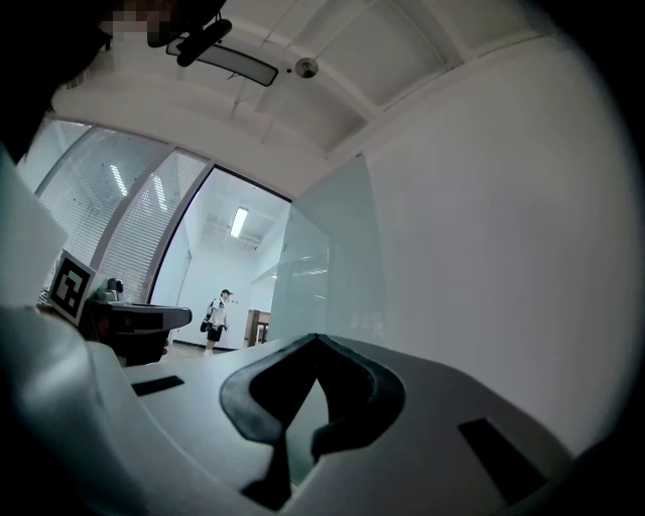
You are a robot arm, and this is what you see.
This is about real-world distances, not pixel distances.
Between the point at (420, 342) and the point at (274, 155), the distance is 2.1 meters.
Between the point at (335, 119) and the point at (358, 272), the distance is 2.3 meters.
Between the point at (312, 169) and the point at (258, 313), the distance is 3.1 meters.
